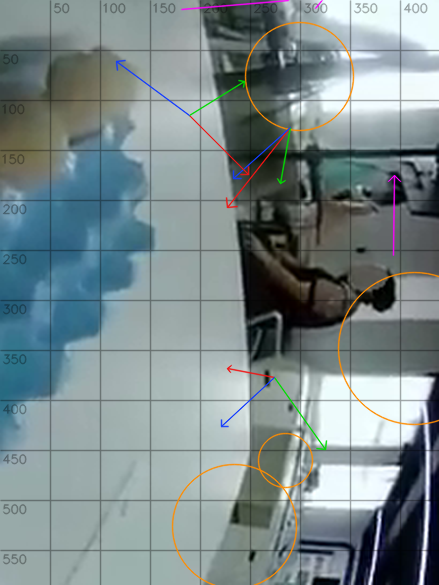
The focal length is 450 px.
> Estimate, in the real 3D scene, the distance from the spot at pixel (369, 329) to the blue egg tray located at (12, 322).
The distance from the spot at pixel (369, 329) to the blue egg tray located at (12, 322) is 444 centimetres.
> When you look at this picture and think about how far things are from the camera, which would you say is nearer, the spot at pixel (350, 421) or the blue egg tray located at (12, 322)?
Between the spot at pixel (350, 421) and the blue egg tray located at (12, 322), the lens is nearest to the blue egg tray located at (12, 322).
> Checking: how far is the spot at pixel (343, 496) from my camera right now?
Looking through the camera, the spot at pixel (343, 496) is about 663 centimetres away.
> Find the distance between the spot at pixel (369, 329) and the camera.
The estimated depth of the spot at pixel (369, 329) from the camera is 431 centimetres.
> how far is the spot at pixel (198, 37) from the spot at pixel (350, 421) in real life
Measured point to point, the spot at pixel (350, 421) and the spot at pixel (198, 37) are 599 centimetres apart.
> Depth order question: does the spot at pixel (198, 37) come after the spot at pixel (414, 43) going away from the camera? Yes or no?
no
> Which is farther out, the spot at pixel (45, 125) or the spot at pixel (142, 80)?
Given the spot at pixel (45, 125) and the spot at pixel (142, 80), the farther one from the lens is the spot at pixel (142, 80).
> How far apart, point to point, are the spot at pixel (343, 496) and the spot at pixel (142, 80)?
A string stretched from the spot at pixel (343, 496) to the spot at pixel (142, 80) would measure 750 centimetres.
